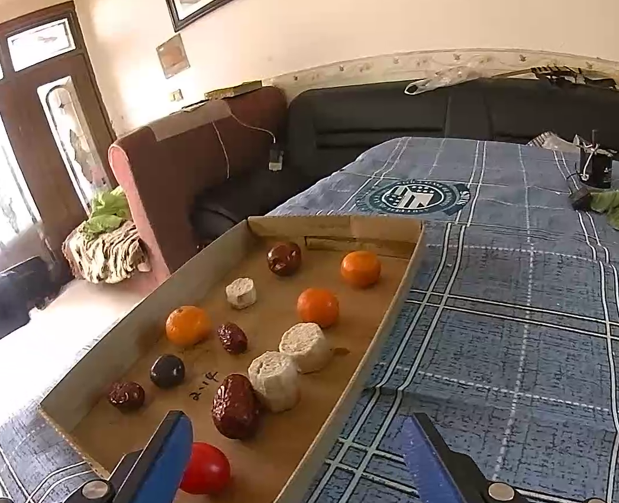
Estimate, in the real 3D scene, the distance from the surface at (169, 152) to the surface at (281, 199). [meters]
I get 0.5 m.
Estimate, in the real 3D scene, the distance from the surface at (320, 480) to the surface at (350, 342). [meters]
I get 0.1 m.
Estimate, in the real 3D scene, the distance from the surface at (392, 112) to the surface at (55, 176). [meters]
I get 2.9 m.
